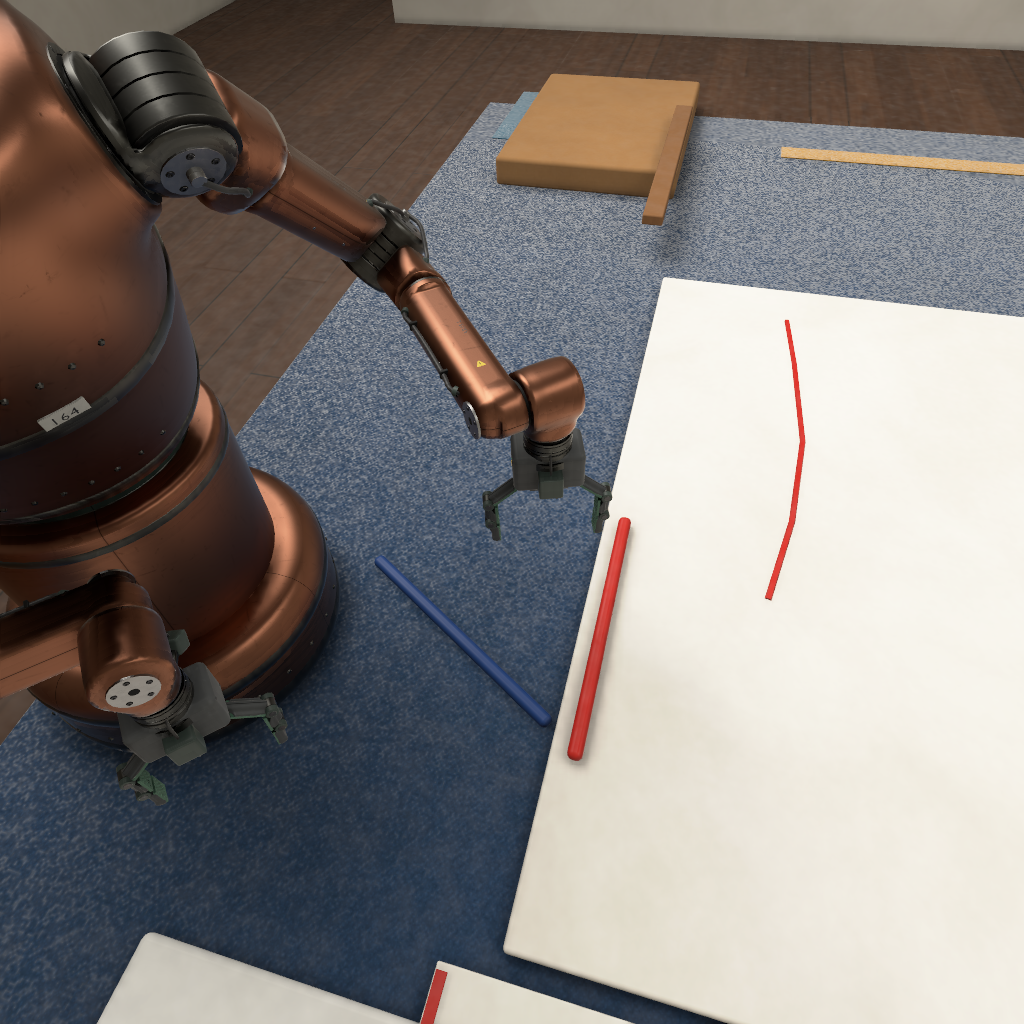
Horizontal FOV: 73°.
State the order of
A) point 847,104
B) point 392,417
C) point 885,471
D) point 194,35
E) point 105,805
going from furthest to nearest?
point 194,35 → point 847,104 → point 392,417 → point 885,471 → point 105,805

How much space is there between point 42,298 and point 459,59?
3456 millimetres

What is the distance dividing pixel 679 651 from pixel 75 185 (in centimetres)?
103.5

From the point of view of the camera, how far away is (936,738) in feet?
3.55

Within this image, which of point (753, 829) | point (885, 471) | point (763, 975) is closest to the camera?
point (763, 975)

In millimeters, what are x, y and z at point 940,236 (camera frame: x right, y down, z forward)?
(1310, -842, 2118)

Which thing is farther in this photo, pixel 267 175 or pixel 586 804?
pixel 586 804

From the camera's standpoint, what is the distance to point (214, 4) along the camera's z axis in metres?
4.03

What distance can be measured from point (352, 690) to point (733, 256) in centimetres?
168.1

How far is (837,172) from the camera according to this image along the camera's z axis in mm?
2422

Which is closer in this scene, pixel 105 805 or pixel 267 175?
pixel 267 175

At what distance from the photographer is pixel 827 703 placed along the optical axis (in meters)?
1.13

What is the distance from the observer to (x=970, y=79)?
2971 mm

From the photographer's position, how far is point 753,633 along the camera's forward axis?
1215 millimetres

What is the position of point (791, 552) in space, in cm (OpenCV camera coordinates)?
(53.5, 7.8, 132.7)

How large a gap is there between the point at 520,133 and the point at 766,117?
1048 mm

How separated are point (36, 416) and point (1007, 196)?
2794 mm

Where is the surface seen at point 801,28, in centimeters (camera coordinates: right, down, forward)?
(139.4, -232.8, 333.6)

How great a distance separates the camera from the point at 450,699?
1.18 metres

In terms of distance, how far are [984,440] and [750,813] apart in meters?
1.03

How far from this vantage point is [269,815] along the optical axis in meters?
1.06

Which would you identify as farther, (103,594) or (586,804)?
(586,804)

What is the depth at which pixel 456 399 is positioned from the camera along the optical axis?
0.84 m
